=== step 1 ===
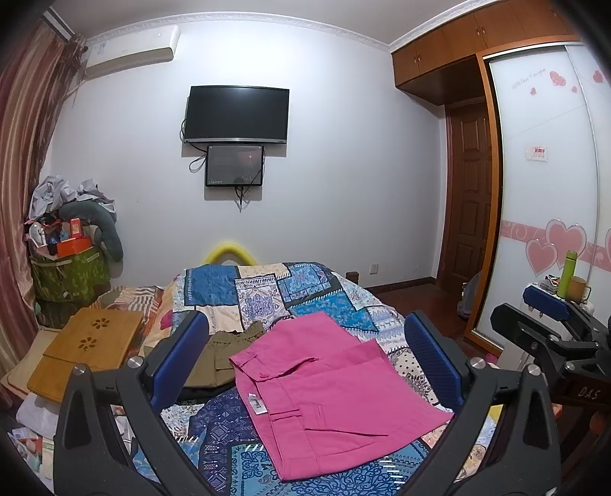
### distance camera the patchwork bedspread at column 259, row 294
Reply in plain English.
88.6 cm.

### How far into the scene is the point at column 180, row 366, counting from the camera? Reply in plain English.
I'd say 8.0 cm.

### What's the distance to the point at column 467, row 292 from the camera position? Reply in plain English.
Looks like 164.7 cm.

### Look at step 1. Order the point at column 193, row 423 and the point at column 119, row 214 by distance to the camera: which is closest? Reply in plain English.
The point at column 193, row 423 is closest.

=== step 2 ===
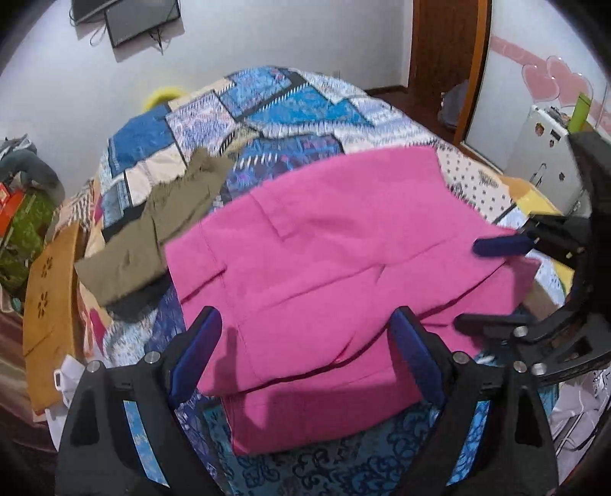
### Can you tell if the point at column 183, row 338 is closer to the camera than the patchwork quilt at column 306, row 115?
yes

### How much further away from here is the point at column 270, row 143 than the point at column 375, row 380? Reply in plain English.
Just about 21.9 cm.

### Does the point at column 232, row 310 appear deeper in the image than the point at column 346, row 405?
yes

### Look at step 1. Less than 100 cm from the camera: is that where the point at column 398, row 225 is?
no

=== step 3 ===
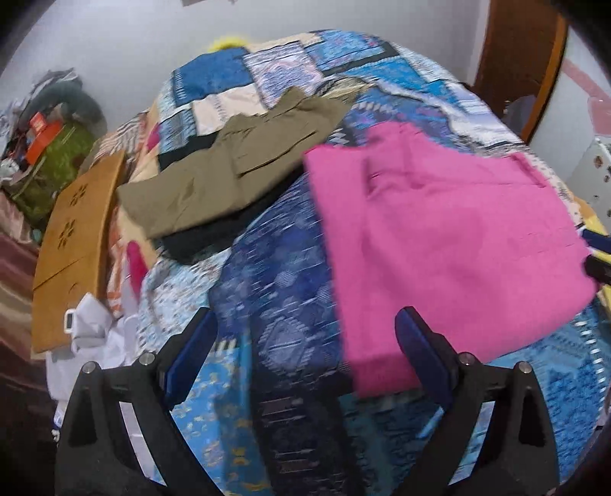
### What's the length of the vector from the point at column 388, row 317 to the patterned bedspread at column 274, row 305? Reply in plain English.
Best guess: 7.3 cm.

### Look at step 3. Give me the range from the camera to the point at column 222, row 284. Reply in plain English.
I'd estimate 21.3 cm.

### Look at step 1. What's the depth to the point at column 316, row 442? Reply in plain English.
I'd estimate 22.8 cm.

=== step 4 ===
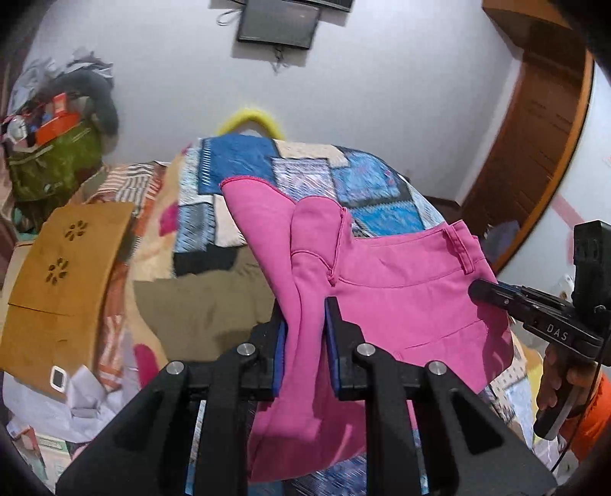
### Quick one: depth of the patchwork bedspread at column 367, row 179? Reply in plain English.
Looks like 66.7 cm.

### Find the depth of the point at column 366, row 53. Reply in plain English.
Somewhere near 103.1 cm.

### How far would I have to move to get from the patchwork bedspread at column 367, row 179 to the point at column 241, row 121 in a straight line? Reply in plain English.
Around 92.0 cm.

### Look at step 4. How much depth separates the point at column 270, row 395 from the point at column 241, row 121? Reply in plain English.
111.3 cm.

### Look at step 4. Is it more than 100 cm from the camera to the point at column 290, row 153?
no

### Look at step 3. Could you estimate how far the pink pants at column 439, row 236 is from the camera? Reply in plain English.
11.6 cm, roughly.

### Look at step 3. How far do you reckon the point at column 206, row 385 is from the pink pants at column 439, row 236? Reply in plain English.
Roughly 21.5 cm in a straight line.

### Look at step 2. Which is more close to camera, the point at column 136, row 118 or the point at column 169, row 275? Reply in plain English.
the point at column 169, row 275

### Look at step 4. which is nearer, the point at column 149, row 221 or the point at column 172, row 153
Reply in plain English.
The point at column 149, row 221 is nearer the lens.

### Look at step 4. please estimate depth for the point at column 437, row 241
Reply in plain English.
About 20.1 cm from the camera.

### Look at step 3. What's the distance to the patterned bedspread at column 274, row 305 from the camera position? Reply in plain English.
I'd estimate 14.8 cm.

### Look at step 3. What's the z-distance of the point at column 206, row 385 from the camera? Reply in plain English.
About 16.8 cm from the camera.

